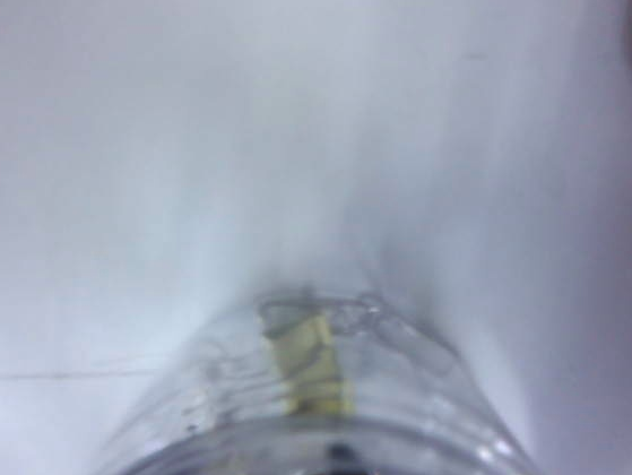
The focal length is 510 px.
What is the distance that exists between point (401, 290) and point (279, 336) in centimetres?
3.3

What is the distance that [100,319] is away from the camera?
131mm

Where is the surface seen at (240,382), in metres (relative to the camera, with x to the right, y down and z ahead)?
(-0.019, 0.036, 0.129)

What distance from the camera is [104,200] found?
127 mm

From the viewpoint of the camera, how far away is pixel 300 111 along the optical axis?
0.404ft

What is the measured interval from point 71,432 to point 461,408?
0.102m

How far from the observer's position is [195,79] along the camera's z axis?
0.401 ft

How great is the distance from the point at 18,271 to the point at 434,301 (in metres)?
0.105

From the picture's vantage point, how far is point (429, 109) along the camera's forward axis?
12.3 cm

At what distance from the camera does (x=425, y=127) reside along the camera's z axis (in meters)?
0.123

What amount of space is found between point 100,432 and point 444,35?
0.132m

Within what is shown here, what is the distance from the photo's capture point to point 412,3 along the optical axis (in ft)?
0.391

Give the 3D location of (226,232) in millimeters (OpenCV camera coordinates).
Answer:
(-22, -1, 128)

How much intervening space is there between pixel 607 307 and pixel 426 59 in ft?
0.252

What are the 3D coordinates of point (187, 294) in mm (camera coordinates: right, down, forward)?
(-33, 14, 130)

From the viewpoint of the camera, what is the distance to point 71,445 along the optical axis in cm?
13.7

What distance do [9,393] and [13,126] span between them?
0.068 meters

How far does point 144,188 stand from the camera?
0.126m
